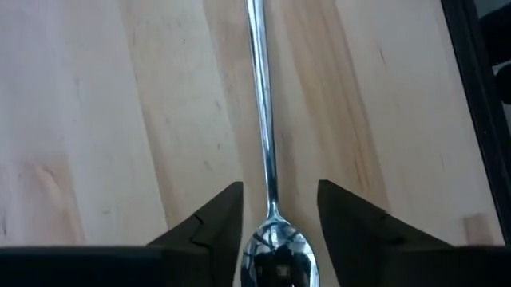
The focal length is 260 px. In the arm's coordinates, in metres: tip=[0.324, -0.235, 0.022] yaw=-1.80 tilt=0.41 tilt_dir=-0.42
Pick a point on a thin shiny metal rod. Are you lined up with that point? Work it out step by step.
Thin shiny metal rod: at (258, 18)
Where the gripper would land: (271, 184)
Error right in the image ≈ -0.007 m
Error up in the image ≈ 0.094 m
Image right, in the arm's axes = (cos(yaw), sin(yaw)) = (cos(-1.80), sin(-1.80)) = (-0.227, -0.974)
Image up, in the arm's axes = (-sin(yaw), cos(yaw)) = (0.974, -0.227)
Move = error right × image right + error up × image up = -0.007 × (-0.227, -0.974) + 0.094 × (0.974, -0.227) = (0.093, -0.015) m
Goal = tip + move = (0.324, -0.235) + (0.093, -0.015) = (0.417, -0.250) m
Distance to move = √(0.093² + (-0.015)²) = 0.094 m
Lined up (within 0.02 m)? 0.094 ≥ 0.02, so no
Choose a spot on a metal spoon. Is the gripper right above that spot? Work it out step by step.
Metal spoon: at (279, 264)
Where the gripper would land: (271, 184)
Error right in the image ≈ 0.001 m
Error up in the image ≈ -0.037 m
Image right, in the arm's axes = (cos(yaw), sin(yaw)) = (cos(-1.80), sin(-1.80)) = (-0.227, -0.974)
Image up, in the arm's axes = (-sin(yaw), cos(yaw)) = (0.974, -0.227)
Move = error right × image right + error up × image up = 0.001 × (-0.227, -0.974) + (-0.037) × (0.974, -0.227) = (-0.036, 0.007) m
Goal = tip + move = (0.324, -0.235) + (-0.036, 0.007) = (0.288, -0.228) m
Distance to move = √((-0.036)² + 0.007²) = 0.037 m
Lined up (within 0.02 m)? 0.037 ≥ 0.02, so no
